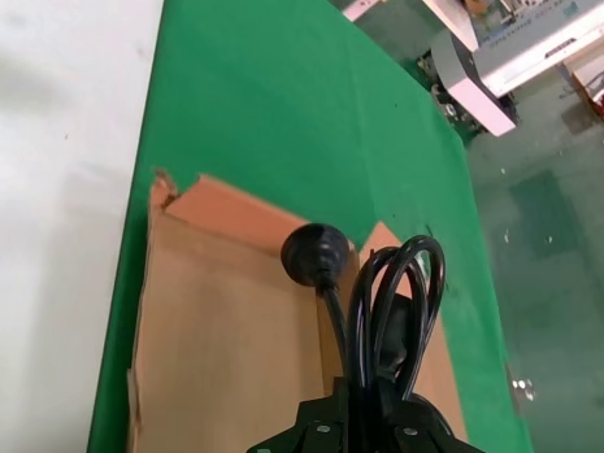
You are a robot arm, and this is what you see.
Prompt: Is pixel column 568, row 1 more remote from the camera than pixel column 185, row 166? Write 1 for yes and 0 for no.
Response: 1

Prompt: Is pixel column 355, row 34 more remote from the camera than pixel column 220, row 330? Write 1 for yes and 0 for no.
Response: 1

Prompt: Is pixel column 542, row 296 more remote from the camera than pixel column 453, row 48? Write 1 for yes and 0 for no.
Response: 1

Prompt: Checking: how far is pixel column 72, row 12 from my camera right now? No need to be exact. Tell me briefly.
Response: Approximately 16 in.

